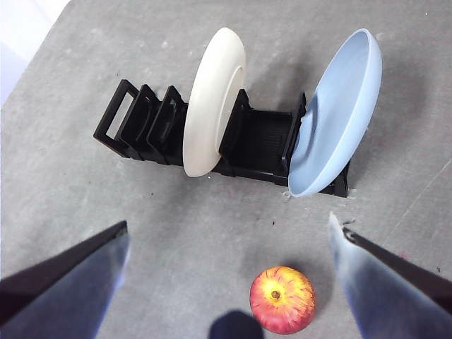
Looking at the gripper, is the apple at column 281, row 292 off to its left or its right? right
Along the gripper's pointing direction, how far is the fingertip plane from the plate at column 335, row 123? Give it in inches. 11.0 inches
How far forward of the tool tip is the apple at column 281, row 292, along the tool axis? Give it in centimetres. 16.1 centimetres
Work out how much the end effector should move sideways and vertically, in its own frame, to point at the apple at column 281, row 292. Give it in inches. right: 2.2 inches, down: 7.1 inches
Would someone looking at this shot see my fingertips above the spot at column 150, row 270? yes
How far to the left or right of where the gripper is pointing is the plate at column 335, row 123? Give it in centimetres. right: 13.1 centimetres
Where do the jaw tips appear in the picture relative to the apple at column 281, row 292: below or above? above
